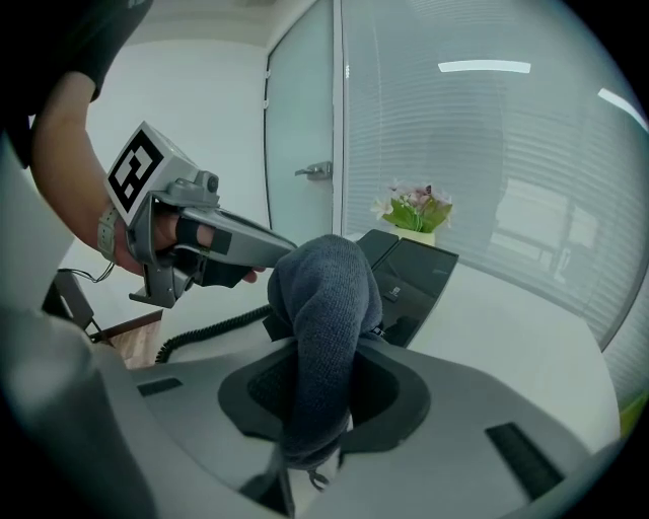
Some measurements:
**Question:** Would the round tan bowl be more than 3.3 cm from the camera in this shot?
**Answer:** This photo doesn't show any round tan bowl.

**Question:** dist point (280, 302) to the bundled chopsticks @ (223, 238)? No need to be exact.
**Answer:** I don't see any bundled chopsticks in this image.

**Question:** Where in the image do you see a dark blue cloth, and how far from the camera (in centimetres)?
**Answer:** (326, 303), 8 cm

